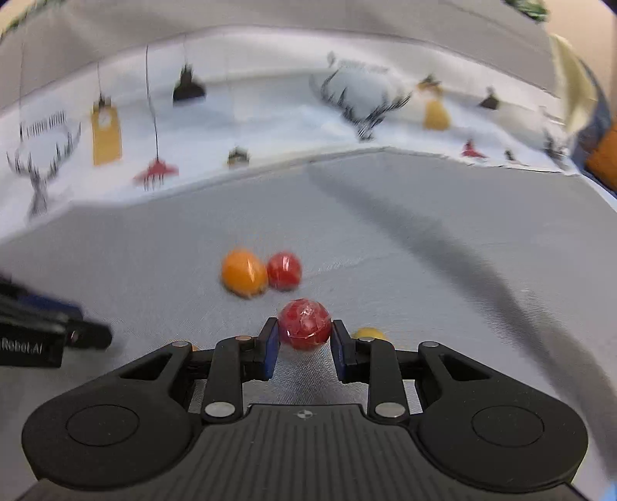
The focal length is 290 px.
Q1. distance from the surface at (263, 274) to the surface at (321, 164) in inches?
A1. Around 9.0 in.

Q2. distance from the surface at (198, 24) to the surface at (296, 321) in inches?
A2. Around 18.9 in.

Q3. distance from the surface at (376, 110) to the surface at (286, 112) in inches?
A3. Around 6.2 in.

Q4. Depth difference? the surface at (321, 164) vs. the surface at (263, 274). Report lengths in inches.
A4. Around 6.6 in.

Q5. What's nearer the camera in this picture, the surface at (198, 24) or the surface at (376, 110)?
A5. The surface at (198, 24).

